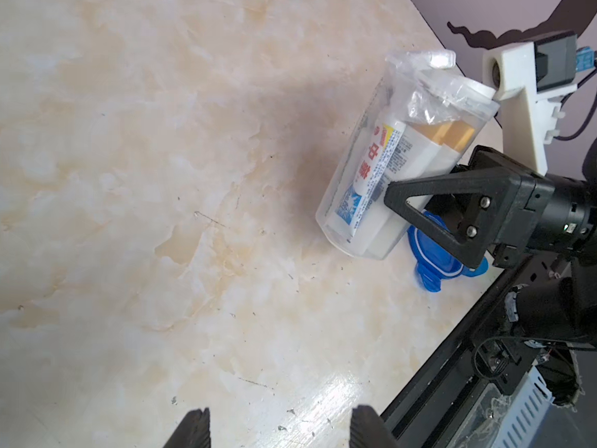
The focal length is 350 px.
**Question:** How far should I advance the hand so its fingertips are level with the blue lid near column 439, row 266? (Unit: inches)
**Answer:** 11.1 in

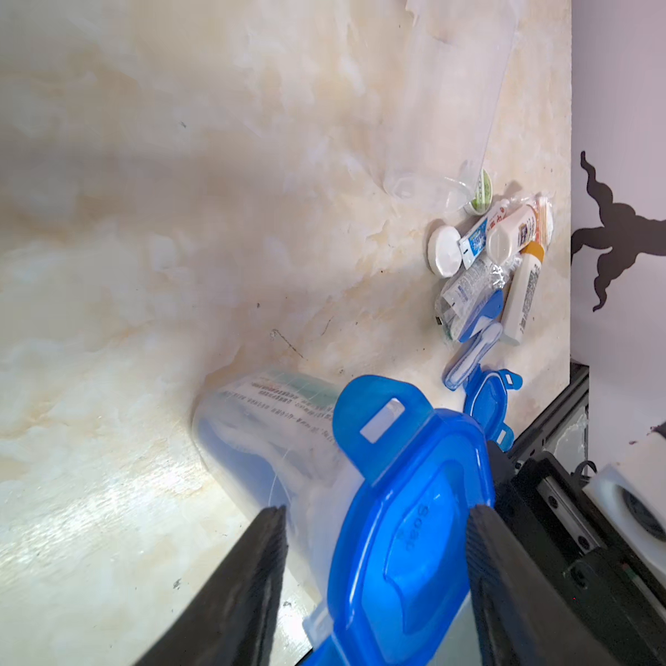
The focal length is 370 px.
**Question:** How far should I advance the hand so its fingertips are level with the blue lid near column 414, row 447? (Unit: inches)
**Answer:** 1.0 in

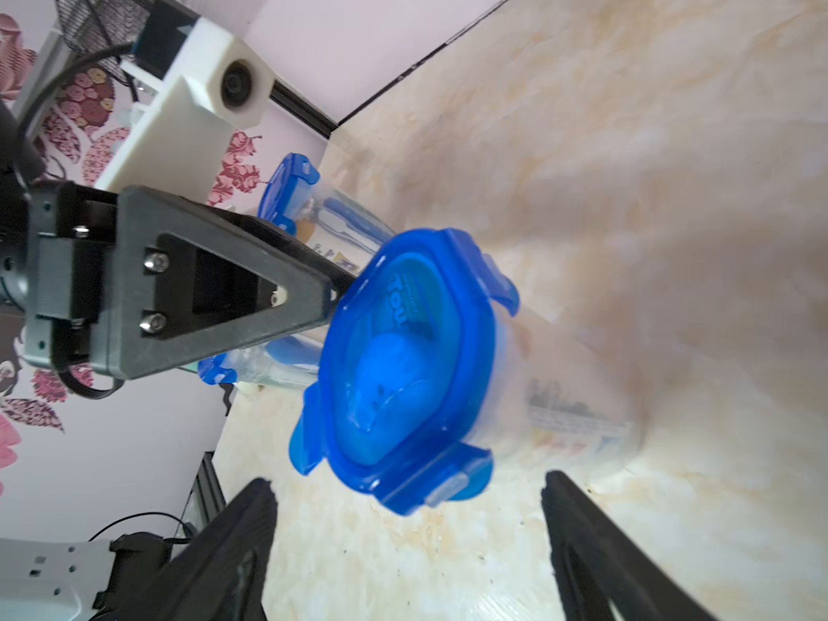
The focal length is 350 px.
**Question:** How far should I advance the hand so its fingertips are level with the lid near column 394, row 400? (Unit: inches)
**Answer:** 1.0 in

